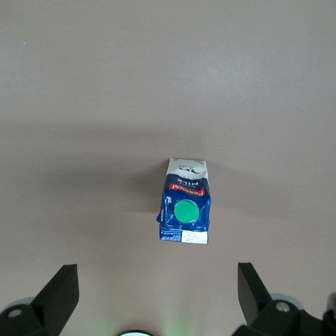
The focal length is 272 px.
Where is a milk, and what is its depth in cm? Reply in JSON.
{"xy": [185, 203], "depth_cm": 38.0}
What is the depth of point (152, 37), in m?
0.512
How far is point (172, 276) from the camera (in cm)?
63.9
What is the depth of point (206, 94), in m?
0.536
